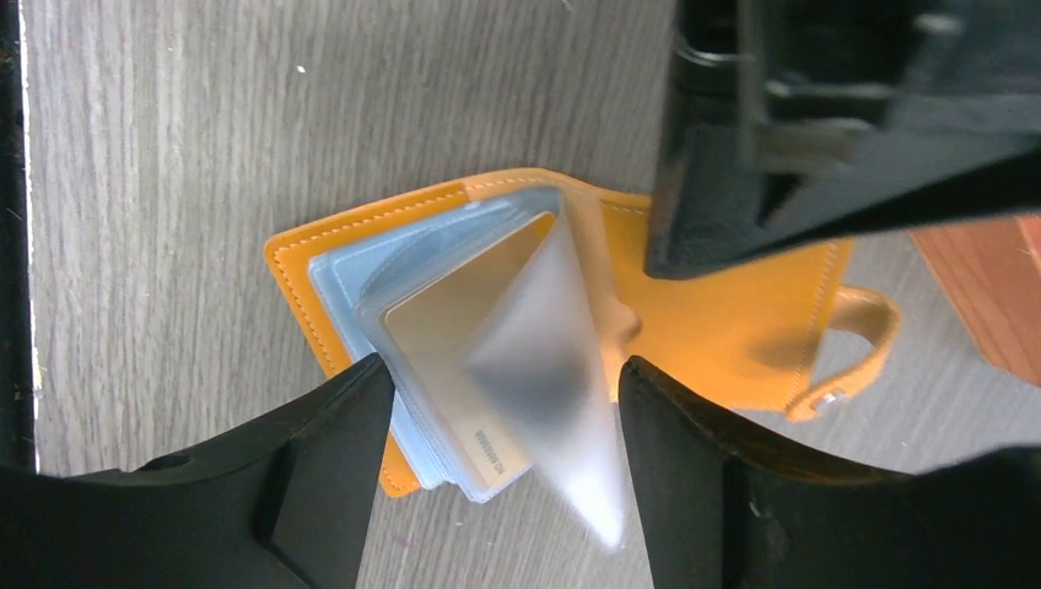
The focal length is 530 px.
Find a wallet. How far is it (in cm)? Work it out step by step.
Position in the image: (728, 328)
Edges: (267, 255), (899, 317)
Span in pixels = sqrt((899 - 267)^2 + (317 - 255)^2) = 635 px
Physical span: about 17.4 cm
Depth = focal length * physical span / span in pixels = 530 * 17.4 / 635 = 14.5 cm
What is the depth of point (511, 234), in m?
0.15
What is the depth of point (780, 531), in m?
0.06
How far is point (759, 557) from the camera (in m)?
0.07
